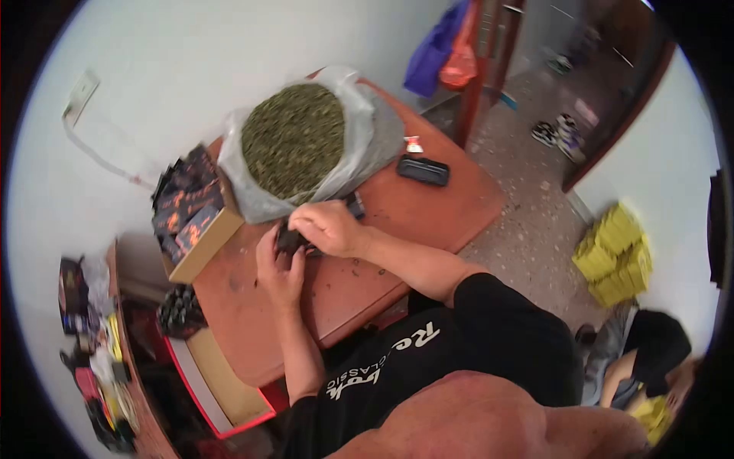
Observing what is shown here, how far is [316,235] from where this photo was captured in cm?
32.3

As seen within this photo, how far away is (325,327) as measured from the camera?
43.4 centimetres

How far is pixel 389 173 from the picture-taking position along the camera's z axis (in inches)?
19.25

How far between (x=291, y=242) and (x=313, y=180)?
5.63 inches

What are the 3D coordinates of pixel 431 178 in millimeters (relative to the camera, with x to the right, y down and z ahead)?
(135, -105, 480)

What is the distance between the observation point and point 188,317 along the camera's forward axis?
55.8 cm

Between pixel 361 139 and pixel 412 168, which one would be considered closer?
pixel 361 139

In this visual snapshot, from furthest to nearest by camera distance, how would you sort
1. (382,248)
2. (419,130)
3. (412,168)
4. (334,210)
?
(419,130), (412,168), (382,248), (334,210)

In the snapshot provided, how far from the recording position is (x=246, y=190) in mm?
414

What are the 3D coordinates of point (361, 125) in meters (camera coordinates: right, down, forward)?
(-0.012, -0.192, 0.415)

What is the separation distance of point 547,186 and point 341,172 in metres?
1.548

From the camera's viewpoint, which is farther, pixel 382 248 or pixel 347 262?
pixel 347 262

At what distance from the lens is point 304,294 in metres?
0.456

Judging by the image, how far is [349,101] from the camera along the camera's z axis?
0.398 meters

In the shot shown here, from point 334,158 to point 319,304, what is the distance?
0.943 ft

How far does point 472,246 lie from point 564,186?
0.944m

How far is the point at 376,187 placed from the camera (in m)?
0.489

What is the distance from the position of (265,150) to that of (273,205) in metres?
0.118

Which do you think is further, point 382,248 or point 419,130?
point 419,130

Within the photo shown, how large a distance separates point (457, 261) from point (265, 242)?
1.092ft

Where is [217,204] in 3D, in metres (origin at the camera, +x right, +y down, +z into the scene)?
(-0.405, -0.062, 0.536)

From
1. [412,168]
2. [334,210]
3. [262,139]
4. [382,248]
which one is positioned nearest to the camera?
[334,210]

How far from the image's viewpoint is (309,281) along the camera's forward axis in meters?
0.460
